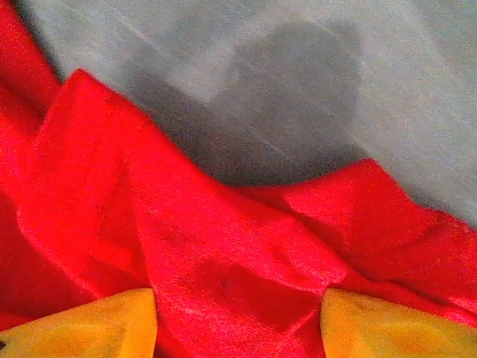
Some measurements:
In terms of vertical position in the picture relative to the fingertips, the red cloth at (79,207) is further up.
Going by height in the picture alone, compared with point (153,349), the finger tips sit higher.
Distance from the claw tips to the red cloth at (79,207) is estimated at 4.8 centimetres.
